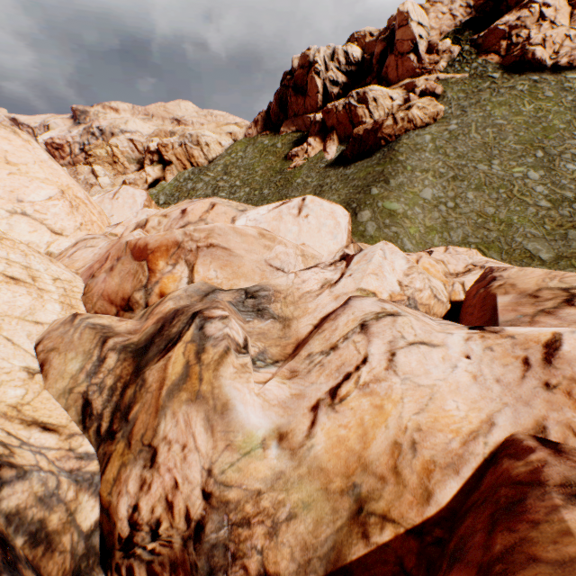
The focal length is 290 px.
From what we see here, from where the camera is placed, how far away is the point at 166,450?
5.58 metres

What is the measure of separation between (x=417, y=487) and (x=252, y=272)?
768 cm

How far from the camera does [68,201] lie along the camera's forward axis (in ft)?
56.0

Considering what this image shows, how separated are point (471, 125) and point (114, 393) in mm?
39190

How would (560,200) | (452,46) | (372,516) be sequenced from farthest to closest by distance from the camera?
1. (452,46)
2. (560,200)
3. (372,516)

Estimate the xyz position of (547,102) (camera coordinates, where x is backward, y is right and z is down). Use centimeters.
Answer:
(-3047, 2747, -1966)

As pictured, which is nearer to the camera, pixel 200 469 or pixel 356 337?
pixel 200 469

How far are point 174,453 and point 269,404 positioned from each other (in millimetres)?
2015

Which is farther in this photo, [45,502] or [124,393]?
[124,393]

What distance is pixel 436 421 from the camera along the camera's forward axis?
5.09 m

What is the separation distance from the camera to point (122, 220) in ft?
66.1

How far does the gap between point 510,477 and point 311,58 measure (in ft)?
194

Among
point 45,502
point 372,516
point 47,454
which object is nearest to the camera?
point 372,516

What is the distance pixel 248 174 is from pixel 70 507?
46578 mm

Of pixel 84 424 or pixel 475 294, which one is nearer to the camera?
pixel 84 424

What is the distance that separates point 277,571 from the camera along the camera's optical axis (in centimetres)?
459

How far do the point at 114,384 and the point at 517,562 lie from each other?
24.9 feet

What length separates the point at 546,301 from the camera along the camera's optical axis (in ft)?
26.1

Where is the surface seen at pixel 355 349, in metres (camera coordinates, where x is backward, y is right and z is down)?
(-6.55, 1.53, 1.40)

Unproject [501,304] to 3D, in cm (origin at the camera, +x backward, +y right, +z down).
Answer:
(-864, 641, 50)

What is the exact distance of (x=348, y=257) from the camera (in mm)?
11219

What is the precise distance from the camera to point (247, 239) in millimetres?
10188

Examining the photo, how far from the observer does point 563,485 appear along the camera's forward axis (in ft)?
11.6
